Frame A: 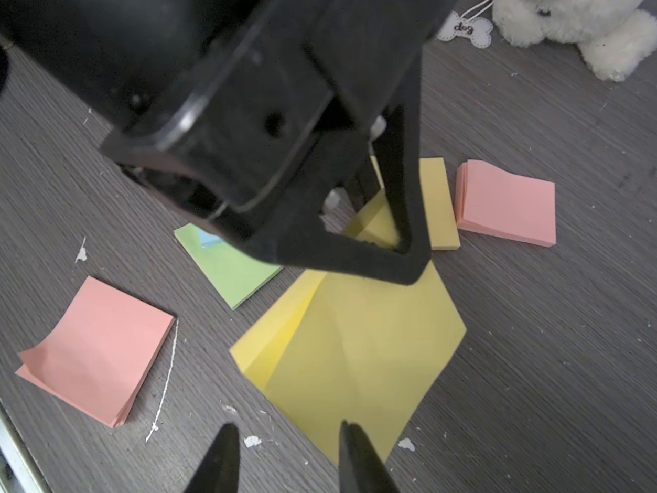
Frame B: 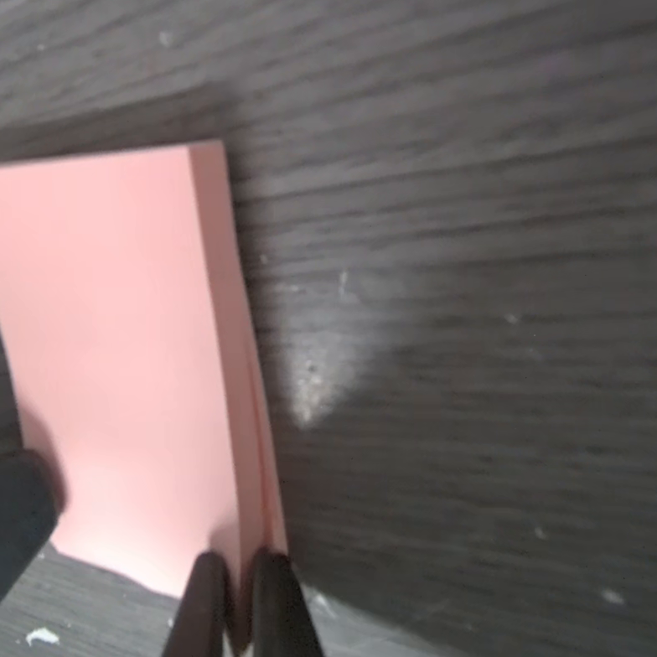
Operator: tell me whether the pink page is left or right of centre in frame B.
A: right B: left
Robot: B: left
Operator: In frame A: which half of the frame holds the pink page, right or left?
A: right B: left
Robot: B: left
